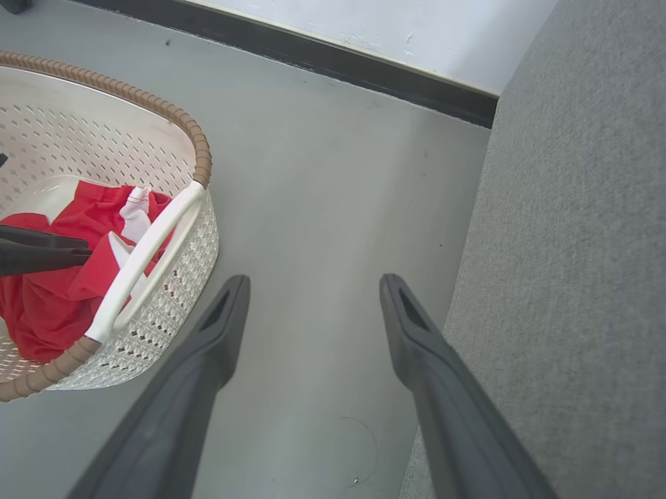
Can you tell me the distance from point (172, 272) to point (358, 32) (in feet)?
1.28

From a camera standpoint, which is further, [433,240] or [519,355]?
[433,240]

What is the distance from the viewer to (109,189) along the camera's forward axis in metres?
0.37

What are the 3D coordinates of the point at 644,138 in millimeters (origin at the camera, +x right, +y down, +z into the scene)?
(105, -37, 114)

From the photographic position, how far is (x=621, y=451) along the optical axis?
0.07 meters

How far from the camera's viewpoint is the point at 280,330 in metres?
0.34

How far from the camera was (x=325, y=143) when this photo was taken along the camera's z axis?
0.45m

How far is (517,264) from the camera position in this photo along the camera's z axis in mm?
163

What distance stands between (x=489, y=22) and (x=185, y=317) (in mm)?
445

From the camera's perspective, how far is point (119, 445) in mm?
55

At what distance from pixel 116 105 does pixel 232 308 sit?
0.28 m

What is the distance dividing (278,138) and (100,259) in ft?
0.87

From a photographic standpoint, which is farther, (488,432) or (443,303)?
(443,303)

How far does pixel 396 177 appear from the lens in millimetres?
430

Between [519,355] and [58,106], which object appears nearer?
[519,355]

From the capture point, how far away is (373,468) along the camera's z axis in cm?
28.8

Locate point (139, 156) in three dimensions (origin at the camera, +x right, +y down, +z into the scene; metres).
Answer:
(-0.187, -0.090, 0.330)
